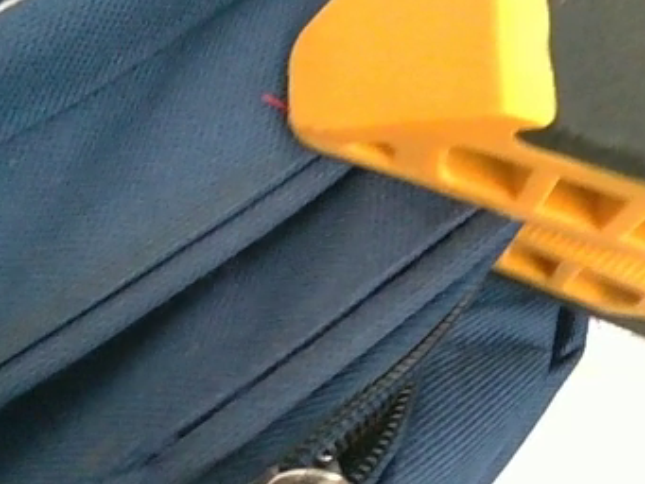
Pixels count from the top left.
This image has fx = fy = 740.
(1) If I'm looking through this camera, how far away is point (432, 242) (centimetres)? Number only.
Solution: 9.1
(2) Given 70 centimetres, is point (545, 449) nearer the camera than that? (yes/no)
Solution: Yes.
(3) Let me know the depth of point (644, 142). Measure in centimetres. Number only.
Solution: 6.3
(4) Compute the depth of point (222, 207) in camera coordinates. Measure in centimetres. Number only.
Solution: 9.2
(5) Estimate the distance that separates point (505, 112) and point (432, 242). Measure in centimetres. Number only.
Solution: 3.1
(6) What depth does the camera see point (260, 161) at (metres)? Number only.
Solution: 0.095
